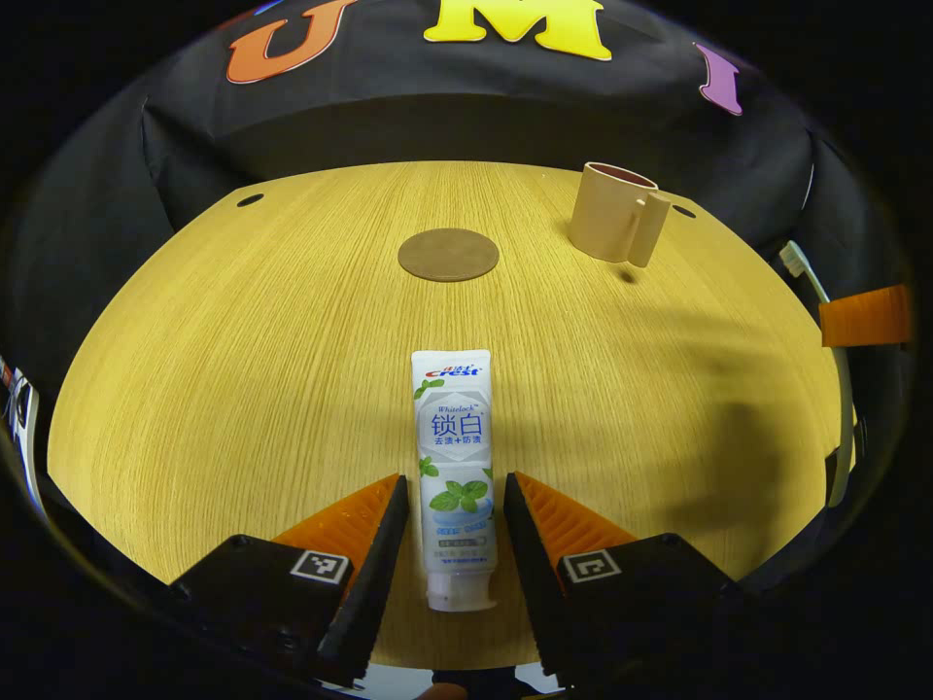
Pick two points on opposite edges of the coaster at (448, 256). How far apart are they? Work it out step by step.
Physical size ≈ 8.9 cm
Edge pixels: (397, 255), (499, 255)
Size in the image = 499 - 397 = 102 px
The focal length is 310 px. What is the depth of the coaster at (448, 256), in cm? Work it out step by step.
Distance = focal length · physical size / size in the image = 310 · 8.9 / 102 = 27.0 cm
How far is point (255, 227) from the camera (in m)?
0.31
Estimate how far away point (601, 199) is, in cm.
22.2
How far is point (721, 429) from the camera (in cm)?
15.8
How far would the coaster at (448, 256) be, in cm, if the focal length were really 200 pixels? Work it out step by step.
Distance = focal length · physical size / size in the image = 200 · 8.9 / 102 = 17.5 cm
